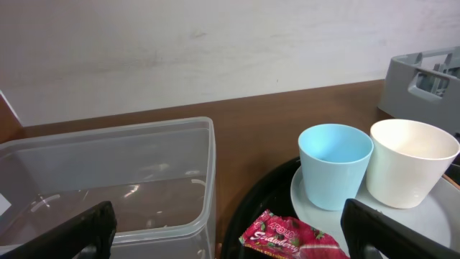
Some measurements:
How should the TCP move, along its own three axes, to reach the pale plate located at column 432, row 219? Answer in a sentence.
The displacement from the fingertips to the pale plate in the end-effector frame is 225 millimeters right, 130 millimeters down and 117 millimeters forward.
